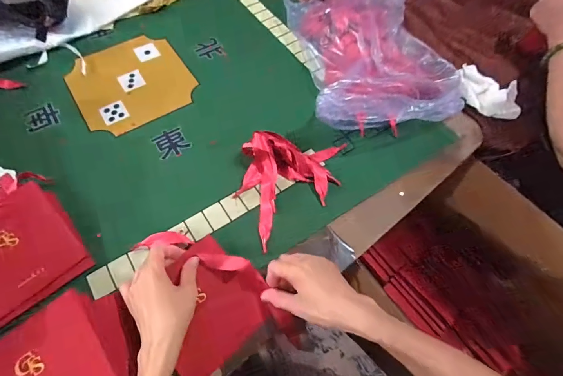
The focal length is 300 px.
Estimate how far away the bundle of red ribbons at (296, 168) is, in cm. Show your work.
Opposite edges: (265, 130), (265, 253)
Physical size ≈ 19.7 cm
Size in the image = 253 - 130 = 123 px
Depth = focal length * physical size / size in the image = 300 * 19.7 / 123 = 48.0 cm
